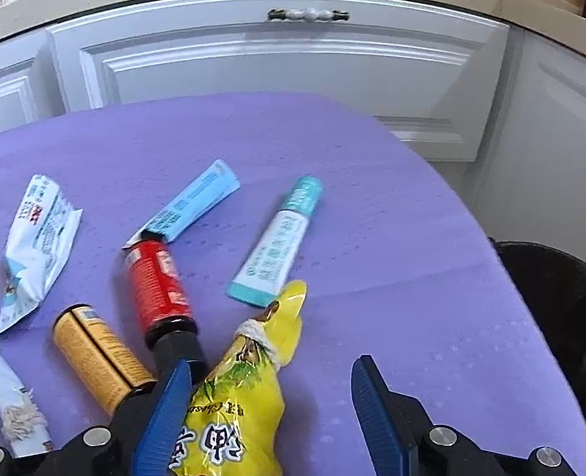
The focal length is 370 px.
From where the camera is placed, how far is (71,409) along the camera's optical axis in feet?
0.398

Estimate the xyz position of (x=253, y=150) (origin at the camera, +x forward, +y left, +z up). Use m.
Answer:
(0.281, 0.030, 0.068)

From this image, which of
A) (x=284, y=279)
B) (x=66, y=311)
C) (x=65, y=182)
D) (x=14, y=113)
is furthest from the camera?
(x=14, y=113)

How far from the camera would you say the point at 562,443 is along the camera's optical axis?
111mm

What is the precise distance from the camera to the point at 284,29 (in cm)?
50.5

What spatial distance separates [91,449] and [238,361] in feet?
0.203

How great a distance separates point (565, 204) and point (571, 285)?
29.0 cm

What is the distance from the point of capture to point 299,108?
35.2 cm

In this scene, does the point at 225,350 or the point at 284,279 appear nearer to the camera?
the point at 225,350

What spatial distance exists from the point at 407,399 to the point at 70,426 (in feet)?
0.414

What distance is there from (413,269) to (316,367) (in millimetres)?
77

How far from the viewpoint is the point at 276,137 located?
0.981 ft

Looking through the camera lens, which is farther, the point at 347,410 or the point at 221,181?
the point at 221,181

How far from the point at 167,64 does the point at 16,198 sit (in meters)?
0.352

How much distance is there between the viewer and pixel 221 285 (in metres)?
0.177

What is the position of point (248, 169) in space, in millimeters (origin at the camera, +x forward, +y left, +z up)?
(260, 31, 48)

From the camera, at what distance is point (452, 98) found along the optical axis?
63.0cm

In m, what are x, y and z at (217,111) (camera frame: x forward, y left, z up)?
(0.340, 0.071, 0.122)

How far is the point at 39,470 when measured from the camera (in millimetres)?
58

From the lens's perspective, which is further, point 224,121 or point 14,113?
point 14,113

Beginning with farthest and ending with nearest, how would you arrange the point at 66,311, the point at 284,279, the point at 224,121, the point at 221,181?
the point at 224,121
the point at 221,181
the point at 284,279
the point at 66,311

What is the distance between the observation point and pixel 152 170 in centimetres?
26.0

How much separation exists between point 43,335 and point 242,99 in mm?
298
